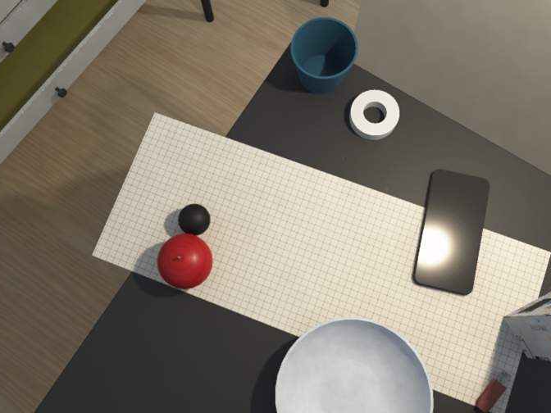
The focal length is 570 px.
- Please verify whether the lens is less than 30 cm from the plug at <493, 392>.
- No
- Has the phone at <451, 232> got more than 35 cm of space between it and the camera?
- Yes
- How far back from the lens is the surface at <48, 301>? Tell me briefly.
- 169.9 cm from the camera.
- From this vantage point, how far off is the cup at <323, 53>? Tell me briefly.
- Close to 81.3 cm.
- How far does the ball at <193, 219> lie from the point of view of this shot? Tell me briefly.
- 73.2 cm, roughly.
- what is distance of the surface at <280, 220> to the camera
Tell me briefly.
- It's roughly 77.2 cm from the lens.
